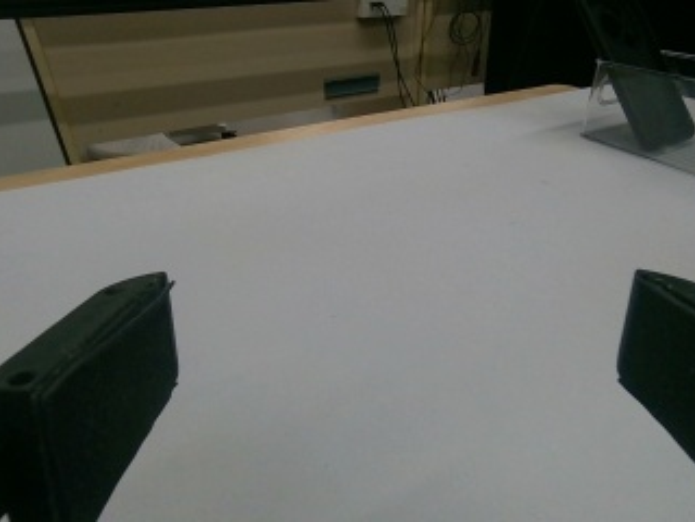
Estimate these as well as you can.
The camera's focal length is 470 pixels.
<question>I'd like the distance from the camera to the spot at (591, 177).
[A] 39.4 centimeters
[B] 71.4 centimeters</question>
<answer>A</answer>
<question>how far is the spot at (583, 246) from the spot at (591, 177) in real life
[A] 22.2 centimeters
[B] 12.3 centimeters
[C] 6.9 centimeters</question>
<answer>B</answer>
<question>i need the depth for the spot at (233, 501)
[A] 16.5 centimeters
[B] 26.3 centimeters</question>
<answer>A</answer>
<question>The spot at (11, 251) and the spot at (233, 501): distance?
[A] 109.7 centimeters
[B] 51.8 centimeters
[C] 24.5 centimeters
[D] 11.6 centimeters</question>
<answer>C</answer>
<question>Would you say the spot at (583, 246) is behind the spot at (42, 27), depth-wise, from the camera's view?
[A] No
[B] Yes</question>
<answer>A</answer>
<question>From where the camera sits, does the spot at (179, 399) lie nearer than the spot at (11, 251)?
[A] No
[B] Yes</question>
<answer>B</answer>
<question>Give me the range from the camera to the spot at (515, 153).
[A] 201.5 centimeters
[B] 44.1 centimeters
[C] 94.2 centimeters</question>
<answer>B</answer>
<question>What's the distance between the spot at (179, 399) and the spot at (42, 27)?
[A] 297.4 centimeters
[B] 132.4 centimeters
[C] 198.4 centimeters
[D] 445.7 centimeters</question>
<answer>B</answer>
